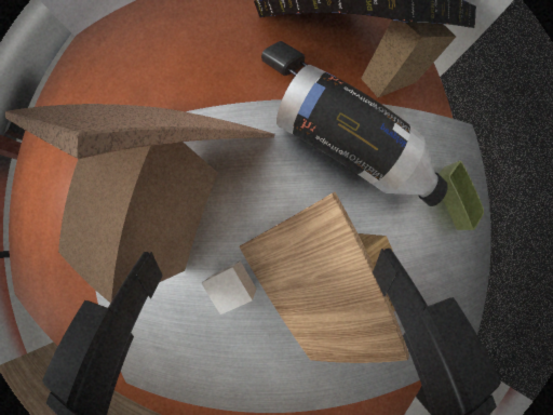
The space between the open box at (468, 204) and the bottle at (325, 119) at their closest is 2.2 cm.
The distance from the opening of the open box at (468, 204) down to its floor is 2.4 cm.
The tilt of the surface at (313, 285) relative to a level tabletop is 43 deg.
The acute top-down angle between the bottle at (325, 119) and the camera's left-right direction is 32 deg.
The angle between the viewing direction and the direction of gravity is 5 deg.
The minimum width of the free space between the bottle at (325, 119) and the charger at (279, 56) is 1.8 cm.
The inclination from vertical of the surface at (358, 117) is 72 deg.
